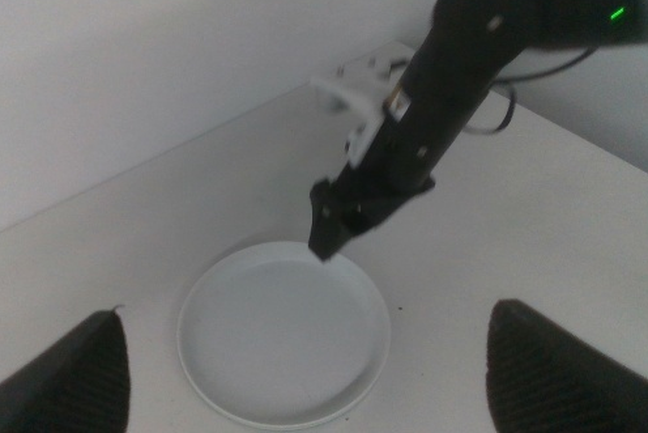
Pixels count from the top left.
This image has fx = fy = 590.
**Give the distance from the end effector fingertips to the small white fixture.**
33.6 cm

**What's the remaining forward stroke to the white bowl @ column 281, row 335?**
35.7 cm

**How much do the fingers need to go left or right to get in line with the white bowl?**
0.9 cm left

